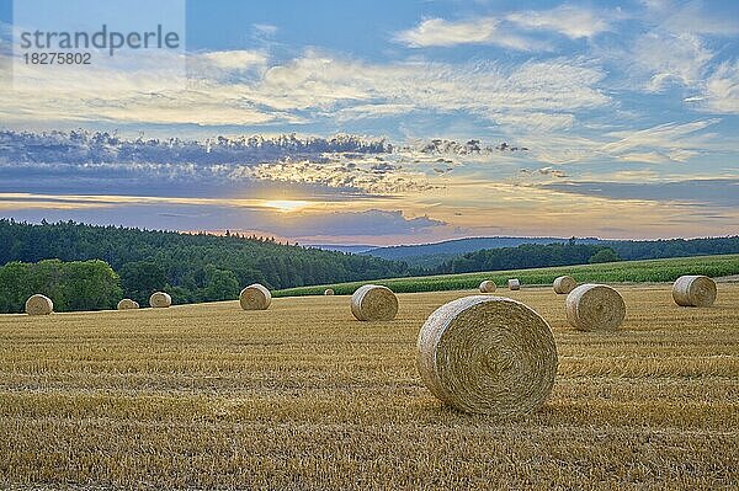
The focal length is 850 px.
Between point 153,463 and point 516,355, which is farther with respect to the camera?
point 516,355

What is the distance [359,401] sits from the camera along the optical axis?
10516 mm

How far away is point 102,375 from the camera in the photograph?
13.4 m

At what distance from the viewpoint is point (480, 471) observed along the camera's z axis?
754cm

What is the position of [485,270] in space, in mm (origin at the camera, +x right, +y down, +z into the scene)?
(10790, 2284, 79125)

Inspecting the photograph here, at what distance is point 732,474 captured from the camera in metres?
7.46

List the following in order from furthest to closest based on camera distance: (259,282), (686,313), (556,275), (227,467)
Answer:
(259,282)
(556,275)
(686,313)
(227,467)

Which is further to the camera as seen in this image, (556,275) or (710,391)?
(556,275)

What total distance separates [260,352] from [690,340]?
27.5 ft

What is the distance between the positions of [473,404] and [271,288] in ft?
222

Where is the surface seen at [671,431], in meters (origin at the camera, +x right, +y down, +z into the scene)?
(3.16, 1.95, 8.93)

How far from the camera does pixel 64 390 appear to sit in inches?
477

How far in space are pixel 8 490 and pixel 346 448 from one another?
304 centimetres

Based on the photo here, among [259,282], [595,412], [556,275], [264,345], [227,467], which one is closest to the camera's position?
[227,467]

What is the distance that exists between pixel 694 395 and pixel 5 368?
10.9m

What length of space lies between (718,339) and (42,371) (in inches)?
498

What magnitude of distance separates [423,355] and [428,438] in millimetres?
2484

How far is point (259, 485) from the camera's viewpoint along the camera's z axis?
24.0 ft

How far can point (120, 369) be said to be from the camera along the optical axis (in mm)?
14070

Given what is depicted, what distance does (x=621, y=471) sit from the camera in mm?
7539

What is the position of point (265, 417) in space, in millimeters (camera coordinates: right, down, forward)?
(-1192, 1974, 9773)

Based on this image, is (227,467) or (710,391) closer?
(227,467)

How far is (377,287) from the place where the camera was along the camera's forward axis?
23.9 m
